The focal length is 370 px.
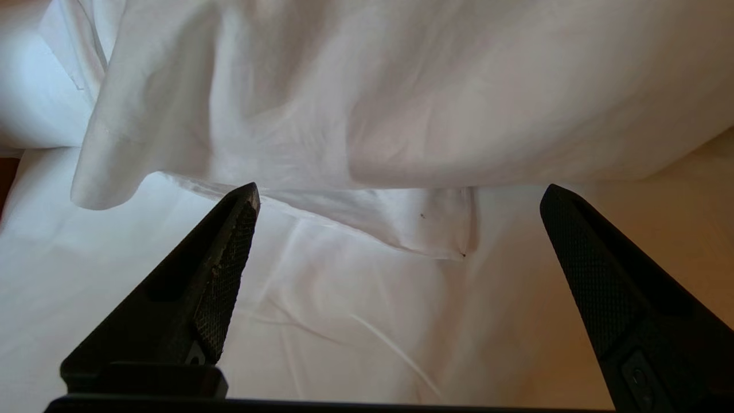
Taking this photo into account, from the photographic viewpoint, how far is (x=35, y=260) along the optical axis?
26.5 centimetres

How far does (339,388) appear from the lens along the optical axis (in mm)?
148

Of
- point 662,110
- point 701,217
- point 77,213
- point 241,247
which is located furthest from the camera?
point 77,213

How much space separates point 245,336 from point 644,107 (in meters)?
0.186

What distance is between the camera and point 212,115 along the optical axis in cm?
16.1

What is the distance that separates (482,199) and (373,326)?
0.082 m

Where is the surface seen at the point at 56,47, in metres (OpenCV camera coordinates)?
(-0.210, -0.110, 0.248)

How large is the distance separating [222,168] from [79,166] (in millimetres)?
60

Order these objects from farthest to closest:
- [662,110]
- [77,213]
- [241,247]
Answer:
[77,213], [662,110], [241,247]

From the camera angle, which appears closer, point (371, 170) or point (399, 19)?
point (399, 19)

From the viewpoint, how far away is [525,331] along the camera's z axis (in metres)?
0.146

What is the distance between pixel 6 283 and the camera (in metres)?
0.264

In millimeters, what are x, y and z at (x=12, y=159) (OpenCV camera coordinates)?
(-363, -54, 376)

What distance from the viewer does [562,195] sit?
0.108 metres

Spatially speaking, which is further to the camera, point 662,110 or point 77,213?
point 77,213

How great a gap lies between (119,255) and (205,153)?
109 mm

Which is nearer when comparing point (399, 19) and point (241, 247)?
point (241, 247)

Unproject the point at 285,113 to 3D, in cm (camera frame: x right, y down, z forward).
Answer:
(-3.4, -4.0, 15.1)

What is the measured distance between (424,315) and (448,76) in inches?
3.82

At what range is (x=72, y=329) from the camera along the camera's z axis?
0.211 meters

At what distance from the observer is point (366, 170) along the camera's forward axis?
159mm

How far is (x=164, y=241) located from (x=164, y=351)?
193mm

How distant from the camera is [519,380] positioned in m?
0.136
